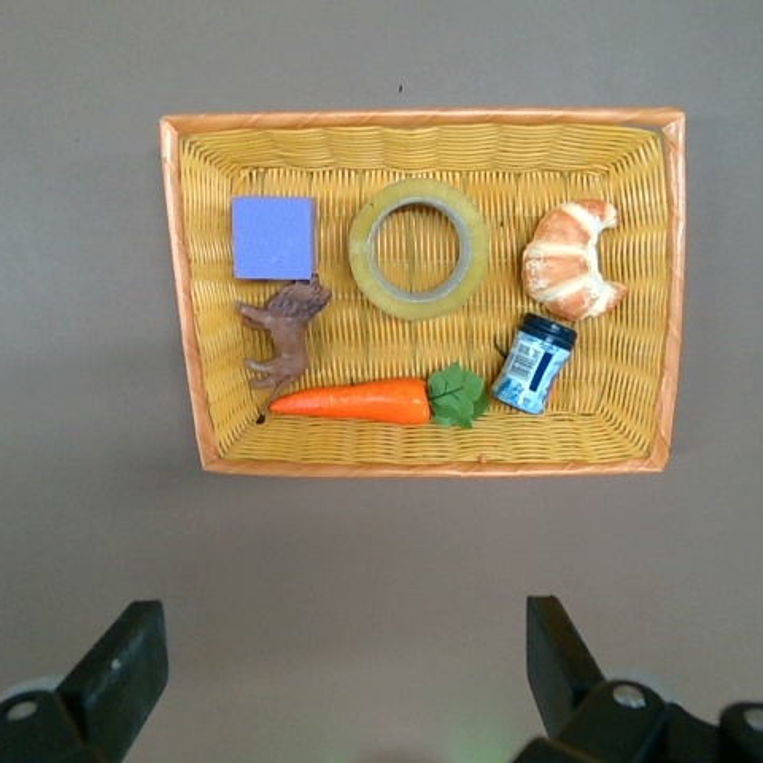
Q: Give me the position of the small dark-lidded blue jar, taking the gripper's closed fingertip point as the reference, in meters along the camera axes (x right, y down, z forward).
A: (0.140, -0.094, 0.340)
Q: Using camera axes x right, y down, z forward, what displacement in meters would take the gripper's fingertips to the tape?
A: (0.032, -0.123, 0.332)
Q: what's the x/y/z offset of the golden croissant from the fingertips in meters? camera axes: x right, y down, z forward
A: (0.150, -0.144, 0.326)
